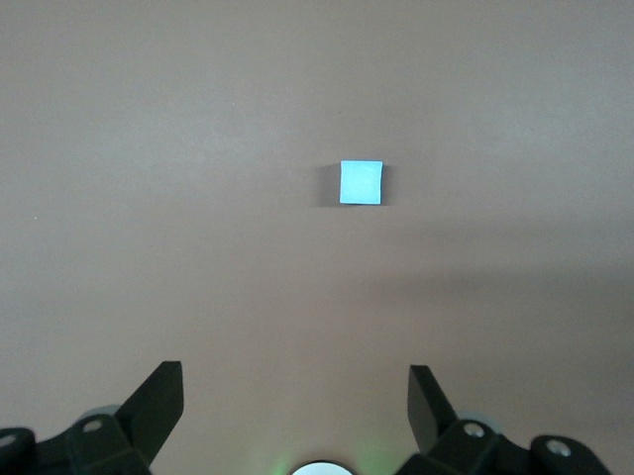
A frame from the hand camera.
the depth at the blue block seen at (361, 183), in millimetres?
561 millimetres
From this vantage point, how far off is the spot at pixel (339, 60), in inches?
23.2 inches
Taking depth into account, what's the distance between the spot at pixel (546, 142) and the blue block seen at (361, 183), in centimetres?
30.7 centimetres
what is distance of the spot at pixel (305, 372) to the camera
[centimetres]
66.5 centimetres
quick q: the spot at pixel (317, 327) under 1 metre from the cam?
yes
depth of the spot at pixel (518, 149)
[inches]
23.7 inches
